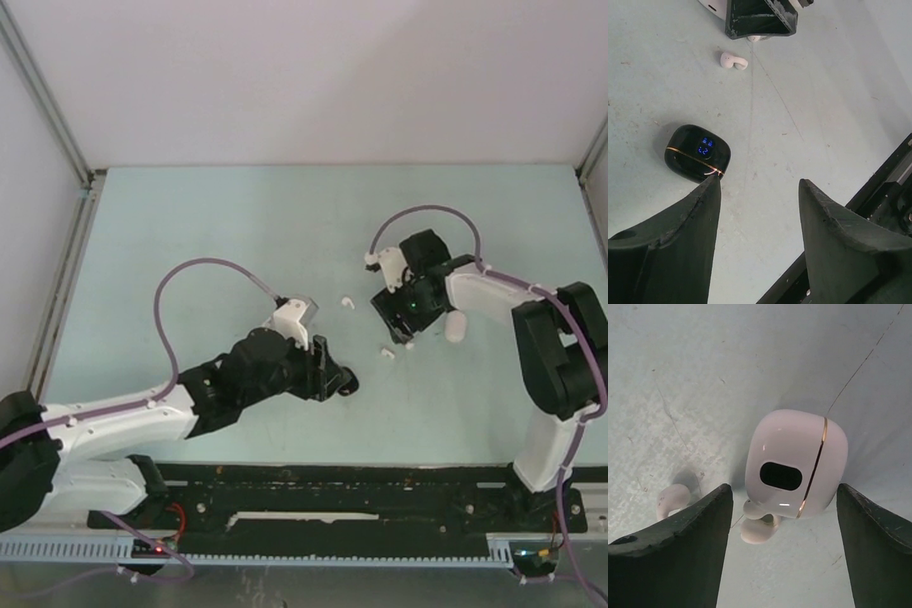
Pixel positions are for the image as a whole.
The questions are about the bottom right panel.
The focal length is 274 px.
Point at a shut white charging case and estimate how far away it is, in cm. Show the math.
Location: (795, 462)
Opposite edges: (787, 517), (804, 412)
Apparent size = sqrt((804 - 787)^2 + (517 - 412)^2) = 106 px
Real size ≈ 5.0 cm
Depth = focal length * real size / apparent size = 274 * 5.0 / 106 = 12.9 cm
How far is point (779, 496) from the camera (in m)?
0.125
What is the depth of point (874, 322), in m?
0.114
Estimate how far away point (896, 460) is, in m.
0.142
